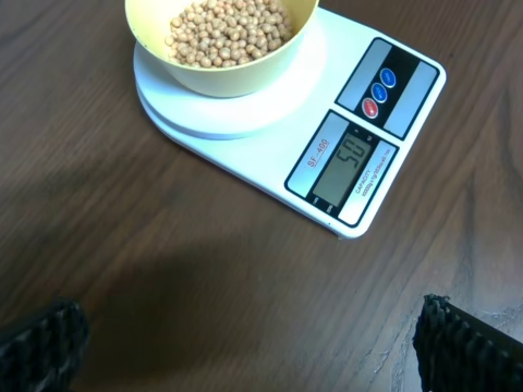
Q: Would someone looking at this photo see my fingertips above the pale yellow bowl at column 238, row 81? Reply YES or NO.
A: NO.
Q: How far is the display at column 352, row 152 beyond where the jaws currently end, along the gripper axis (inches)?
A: Approx. 6.3 in.
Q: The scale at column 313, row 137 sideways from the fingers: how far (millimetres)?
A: Something like 42 mm to the right.
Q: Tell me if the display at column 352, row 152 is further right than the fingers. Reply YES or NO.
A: YES
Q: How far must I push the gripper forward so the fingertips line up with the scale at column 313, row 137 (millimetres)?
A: About 169 mm.
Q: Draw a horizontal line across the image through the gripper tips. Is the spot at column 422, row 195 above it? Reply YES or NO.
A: YES.
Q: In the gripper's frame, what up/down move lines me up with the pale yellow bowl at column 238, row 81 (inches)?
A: Shift 1.6 in up.
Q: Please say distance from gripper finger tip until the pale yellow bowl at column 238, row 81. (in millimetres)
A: Around 158 mm, I'd say.
